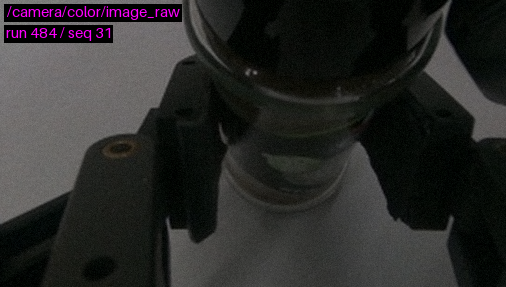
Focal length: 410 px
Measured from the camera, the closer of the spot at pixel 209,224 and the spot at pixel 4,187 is the spot at pixel 209,224.
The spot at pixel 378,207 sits 130 mm from the camera.
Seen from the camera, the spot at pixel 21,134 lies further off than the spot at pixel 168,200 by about 75 mm.
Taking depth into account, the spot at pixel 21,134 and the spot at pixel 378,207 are 123 mm apart.
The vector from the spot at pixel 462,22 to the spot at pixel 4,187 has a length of 139 mm.
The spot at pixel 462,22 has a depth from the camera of 54 mm.
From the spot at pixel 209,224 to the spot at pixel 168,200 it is 8 mm.
